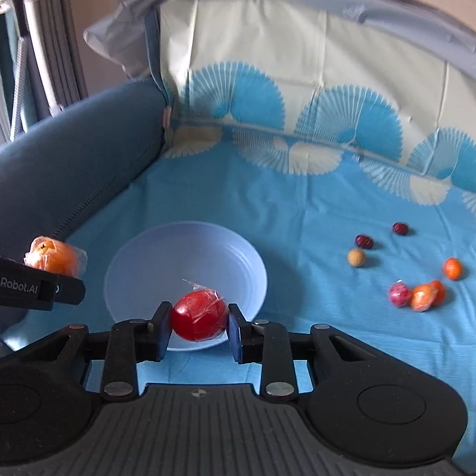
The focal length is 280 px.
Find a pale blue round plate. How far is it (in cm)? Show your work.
Location: (137, 271)
Edge pixels: (106, 272), (265, 270)
Size in pixels = sqrt((265 - 106)^2 + (272 - 270)^2) = 159 px
Actual size ≈ 19.8 cm
Distance from the camera = focal length * actual size / size in pixels = 280 * 19.8 / 159 = 34.9 cm
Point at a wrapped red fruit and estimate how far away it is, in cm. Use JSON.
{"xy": [200, 315], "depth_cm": 12.8}
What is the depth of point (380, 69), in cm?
41.7
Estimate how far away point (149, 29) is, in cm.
53.5
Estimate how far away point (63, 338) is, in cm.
8.1
